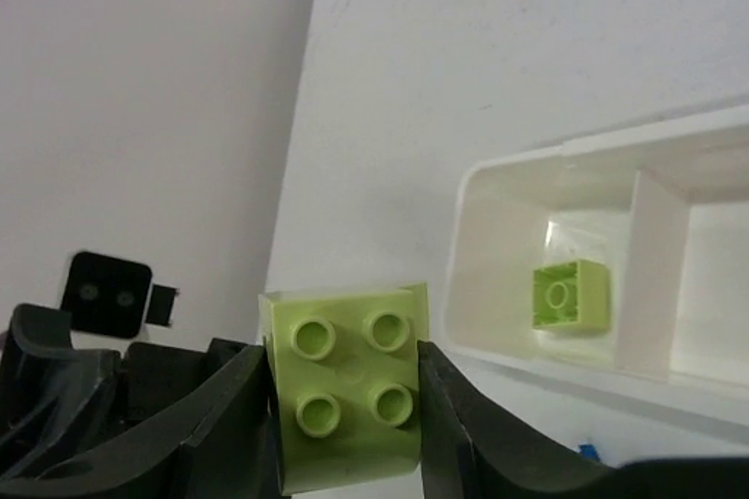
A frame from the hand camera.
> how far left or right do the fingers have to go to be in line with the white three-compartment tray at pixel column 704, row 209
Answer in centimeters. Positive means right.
15.1
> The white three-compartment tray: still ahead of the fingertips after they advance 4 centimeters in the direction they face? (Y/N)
Y
